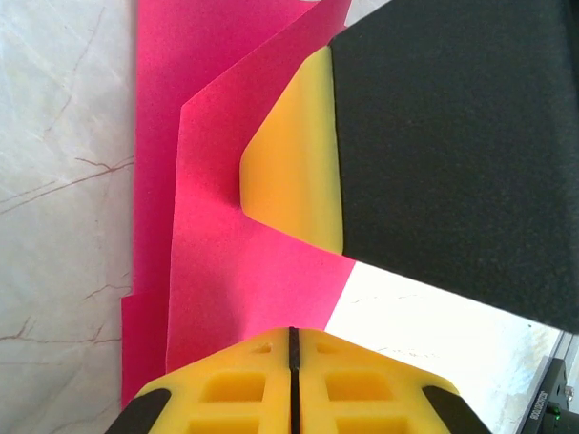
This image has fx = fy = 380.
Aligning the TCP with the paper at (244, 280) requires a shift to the left.
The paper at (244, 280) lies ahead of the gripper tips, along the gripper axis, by 2.4 cm.
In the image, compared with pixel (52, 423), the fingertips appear higher.
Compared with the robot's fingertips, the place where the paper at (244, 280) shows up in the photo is higher.
